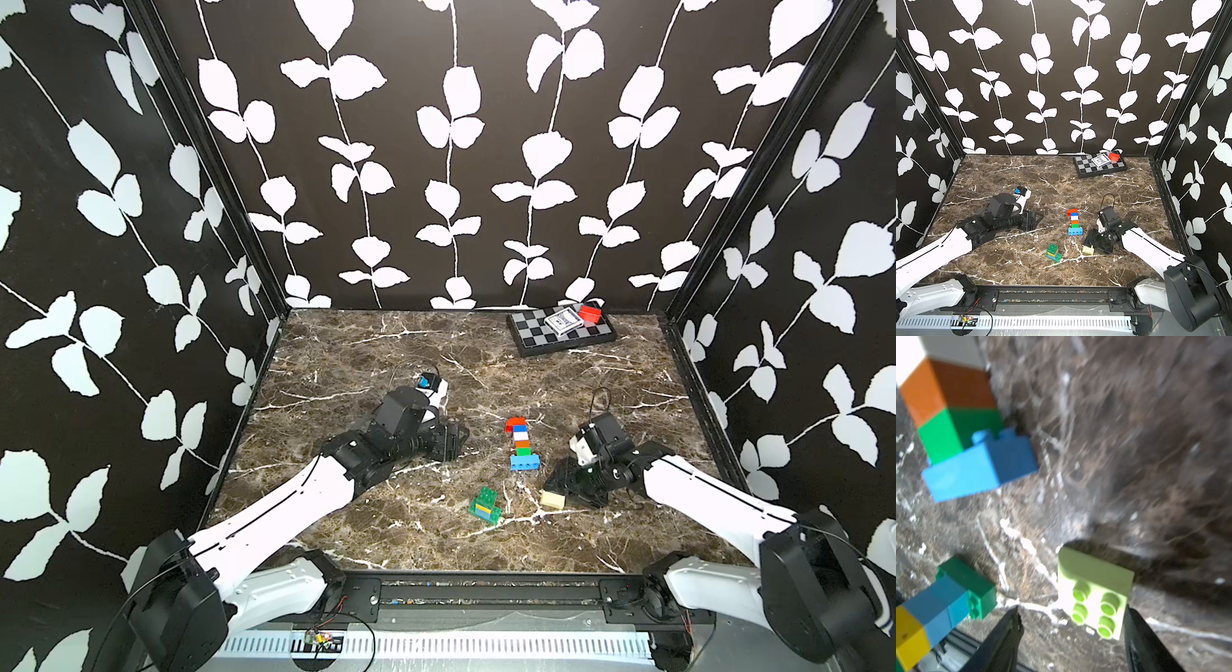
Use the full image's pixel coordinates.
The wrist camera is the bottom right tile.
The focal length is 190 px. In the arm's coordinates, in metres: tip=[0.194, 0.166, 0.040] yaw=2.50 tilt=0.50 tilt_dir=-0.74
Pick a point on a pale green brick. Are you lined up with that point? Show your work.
Pale green brick: at (1094, 578)
Going straight down, the gripper lands at: (1080, 598)
Error right in the picture ~ 0.005 m
Error up in the picture ~ 0.010 m
Picture right, in the arm's axes = (cos(yaw), sin(yaw)) = (cos(2.50), sin(2.50)) = (-0.801, 0.598)
Picture up, in the arm's axes = (-sin(yaw), cos(yaw)) = (-0.598, -0.801)
Move = error right * picture right + error up * picture up = 0.005 * (-0.801, 0.598) + 0.010 * (-0.598, -0.801) = (-0.010, -0.005) m
Target = tip + move = (0.194, 0.166) + (-0.010, -0.005) = (0.184, 0.161) m
Length of the move = sqrt((-0.010)**2 + (-0.005)**2) = 0.011 m
Lined up (within 0.02 m)? 0.011 < 0.02, so yes
